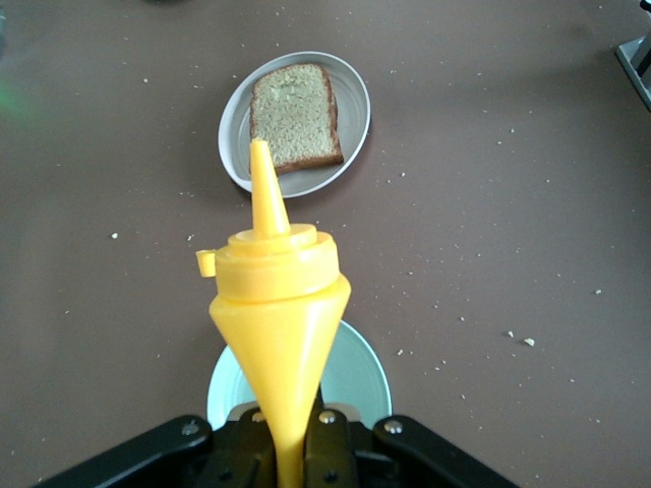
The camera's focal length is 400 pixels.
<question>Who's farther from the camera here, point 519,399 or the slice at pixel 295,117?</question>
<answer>The slice at pixel 295,117</answer>
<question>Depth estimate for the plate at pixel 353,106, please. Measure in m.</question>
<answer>0.475 m</answer>
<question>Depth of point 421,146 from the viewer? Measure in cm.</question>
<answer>44.9 cm</answer>
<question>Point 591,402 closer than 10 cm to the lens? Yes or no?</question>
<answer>No</answer>
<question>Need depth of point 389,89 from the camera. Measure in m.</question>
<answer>0.479 m</answer>
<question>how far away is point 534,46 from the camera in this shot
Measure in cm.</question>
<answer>43.9 cm</answer>
